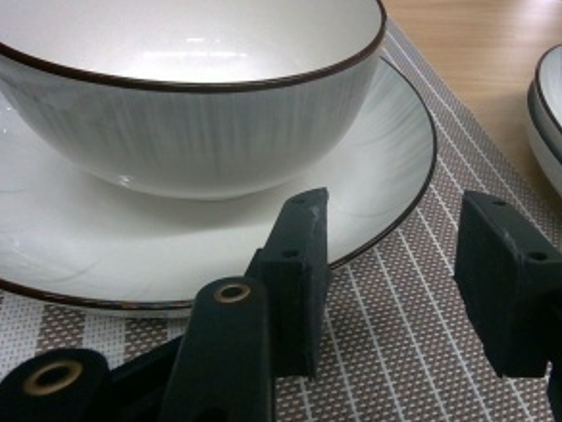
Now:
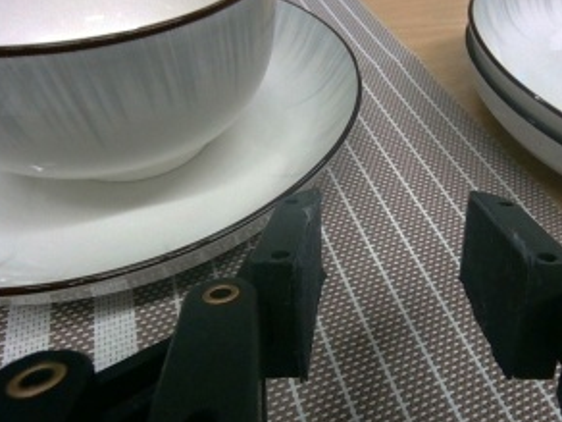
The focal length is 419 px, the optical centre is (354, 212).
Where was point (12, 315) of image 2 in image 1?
[89, 320]
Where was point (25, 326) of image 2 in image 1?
[101, 334]
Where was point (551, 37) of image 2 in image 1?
out of view
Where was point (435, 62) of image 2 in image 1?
[488, 117]
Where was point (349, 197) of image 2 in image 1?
[409, 242]
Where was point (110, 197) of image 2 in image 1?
[186, 214]
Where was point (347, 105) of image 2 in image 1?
[421, 155]
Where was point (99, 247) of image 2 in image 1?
[177, 264]
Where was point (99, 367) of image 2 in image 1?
hidden
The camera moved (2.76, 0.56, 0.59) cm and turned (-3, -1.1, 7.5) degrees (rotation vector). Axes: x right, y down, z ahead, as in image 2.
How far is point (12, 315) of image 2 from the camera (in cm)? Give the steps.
Same point in image 1: (89, 320)
Lens distortion: small
Without the rotation = (89, 320) rotated by (3, 1.1, -7.5) degrees = (118, 328)
Shift in x = 118 − 12 = 106 px
Pixels from centre = 118 − 354 = -236 px
Depth = (focal length × move right − pixels from centre × move ahead) / shift = (419 × 2.76 − (-236) × 0.59) / 106 = (1156.44 − (-139.24)) / 106 = 1295.68 / 106 = 12.2 cm
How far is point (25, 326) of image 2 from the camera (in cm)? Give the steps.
Same point in image 1: (101, 334)
Lens distortion: small
Without the rotation = (101, 334) rotated by (3, 1.1, -7.5) degrees = (132, 340)
Shift in x = 132 − 25 = 107 px
Pixels from centre = 132 − 354 = -222 px
Depth = (focal length × move right − pixels from centre × move ahead) / shift = (419 × 2.76 − (-222) × 0.59) / 107 = (1156.44 − (-130.98)) / 107 = 1287.42 / 107 = 12.0 cm
